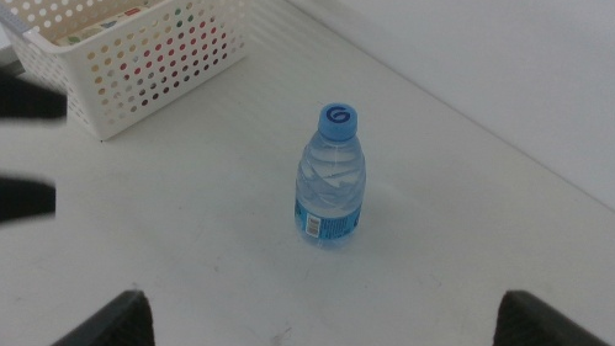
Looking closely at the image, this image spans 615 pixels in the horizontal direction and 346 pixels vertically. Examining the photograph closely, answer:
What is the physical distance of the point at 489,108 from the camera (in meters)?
0.681

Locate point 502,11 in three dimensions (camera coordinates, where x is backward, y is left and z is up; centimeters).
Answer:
(-59.8, -20.5, 17.0)

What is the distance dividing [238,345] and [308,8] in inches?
20.25

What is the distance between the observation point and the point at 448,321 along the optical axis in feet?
1.740

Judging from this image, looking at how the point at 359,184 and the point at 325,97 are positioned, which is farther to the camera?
the point at 325,97

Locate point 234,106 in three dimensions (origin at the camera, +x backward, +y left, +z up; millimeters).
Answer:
(-686, 90, 82)

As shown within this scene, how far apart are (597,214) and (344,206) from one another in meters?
0.300

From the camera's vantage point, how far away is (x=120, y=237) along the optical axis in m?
0.564

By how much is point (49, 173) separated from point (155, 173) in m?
0.115

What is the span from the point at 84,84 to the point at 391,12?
38.1cm

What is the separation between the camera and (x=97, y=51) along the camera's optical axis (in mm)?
545

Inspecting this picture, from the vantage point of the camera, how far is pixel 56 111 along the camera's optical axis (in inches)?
13.23

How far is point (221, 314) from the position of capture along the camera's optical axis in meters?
0.518

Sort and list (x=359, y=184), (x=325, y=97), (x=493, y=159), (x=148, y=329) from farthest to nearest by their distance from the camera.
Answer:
(x=325, y=97) > (x=493, y=159) > (x=359, y=184) > (x=148, y=329)

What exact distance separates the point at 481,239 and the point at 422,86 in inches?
9.43

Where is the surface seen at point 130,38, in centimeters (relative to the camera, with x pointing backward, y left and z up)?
(-56.8, 18.1, 13.7)

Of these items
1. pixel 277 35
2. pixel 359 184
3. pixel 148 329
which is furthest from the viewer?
pixel 277 35

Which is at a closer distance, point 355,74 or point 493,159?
point 493,159

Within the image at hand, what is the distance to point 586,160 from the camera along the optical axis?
2.052 ft

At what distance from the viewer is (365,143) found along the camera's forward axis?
0.661m

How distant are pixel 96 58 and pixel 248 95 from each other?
0.200 meters

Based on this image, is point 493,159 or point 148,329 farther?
point 493,159

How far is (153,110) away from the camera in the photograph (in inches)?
26.37
